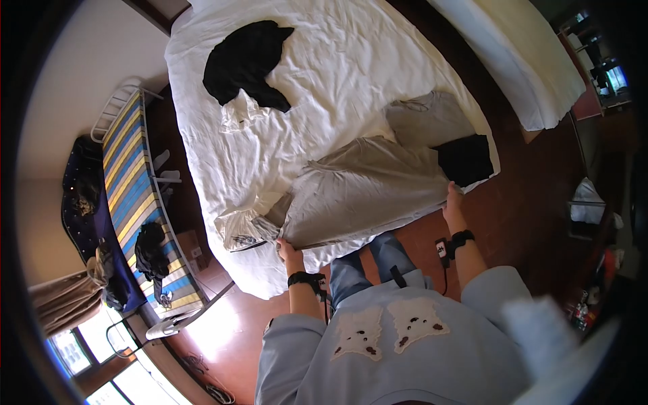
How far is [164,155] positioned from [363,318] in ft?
6.049

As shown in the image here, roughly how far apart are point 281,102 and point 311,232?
0.485 m

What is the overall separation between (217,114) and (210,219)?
432 mm

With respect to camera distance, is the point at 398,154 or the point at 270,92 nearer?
the point at 398,154

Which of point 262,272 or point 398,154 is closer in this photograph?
point 398,154

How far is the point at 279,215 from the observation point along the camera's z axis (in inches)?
25.28

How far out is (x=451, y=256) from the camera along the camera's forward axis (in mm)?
419

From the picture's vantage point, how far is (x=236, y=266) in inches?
27.95

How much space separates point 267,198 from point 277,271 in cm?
25.9

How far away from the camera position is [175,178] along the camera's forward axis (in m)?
1.280

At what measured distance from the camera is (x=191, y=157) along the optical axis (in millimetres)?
730

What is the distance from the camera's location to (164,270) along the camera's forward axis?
0.940m

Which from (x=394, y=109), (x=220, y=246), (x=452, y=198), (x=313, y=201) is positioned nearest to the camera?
(x=452, y=198)

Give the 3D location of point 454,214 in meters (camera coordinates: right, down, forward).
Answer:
(0.290, 0.036, 0.421)

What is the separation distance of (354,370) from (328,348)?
0.074m

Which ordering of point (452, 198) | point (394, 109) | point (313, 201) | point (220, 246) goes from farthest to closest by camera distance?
1. point (220, 246)
2. point (394, 109)
3. point (313, 201)
4. point (452, 198)

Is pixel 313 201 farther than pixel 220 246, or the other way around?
pixel 220 246

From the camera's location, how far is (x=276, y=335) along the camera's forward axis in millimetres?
289

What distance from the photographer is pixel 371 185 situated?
553mm

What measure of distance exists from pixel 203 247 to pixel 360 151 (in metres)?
1.420

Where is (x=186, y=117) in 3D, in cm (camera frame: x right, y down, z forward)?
(-65.9, -37.5, 72.6)

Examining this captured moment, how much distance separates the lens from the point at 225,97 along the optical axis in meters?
0.697

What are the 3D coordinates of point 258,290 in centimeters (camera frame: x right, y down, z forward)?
(-27.9, 35.3, 71.5)
